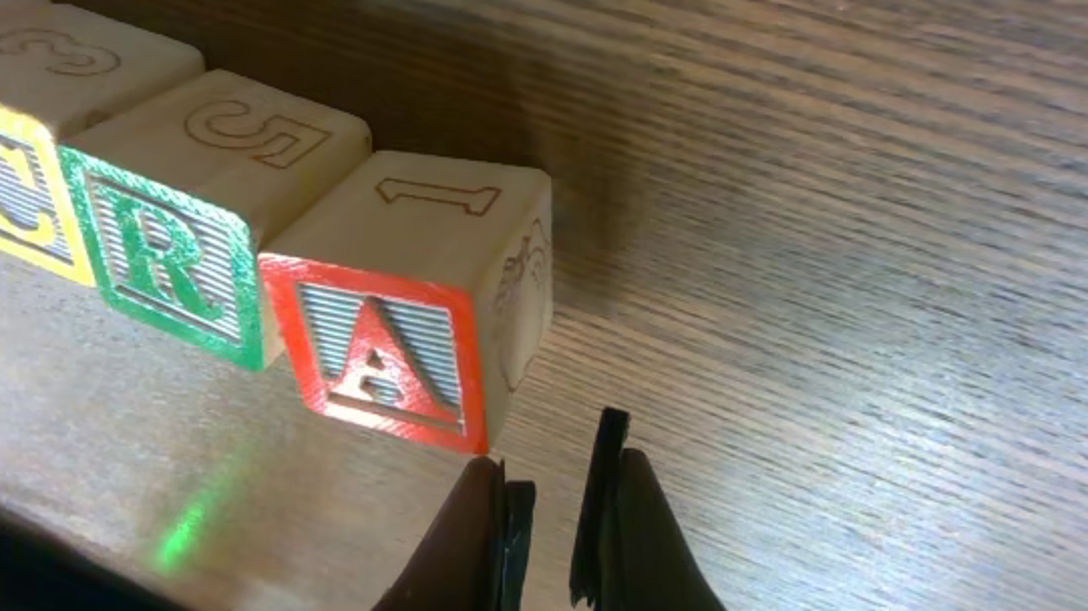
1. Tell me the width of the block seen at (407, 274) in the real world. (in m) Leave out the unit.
0.043
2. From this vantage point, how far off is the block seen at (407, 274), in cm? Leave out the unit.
7.7
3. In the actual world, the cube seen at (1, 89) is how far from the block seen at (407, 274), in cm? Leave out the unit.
6.2
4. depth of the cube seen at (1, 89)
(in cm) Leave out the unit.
8.7
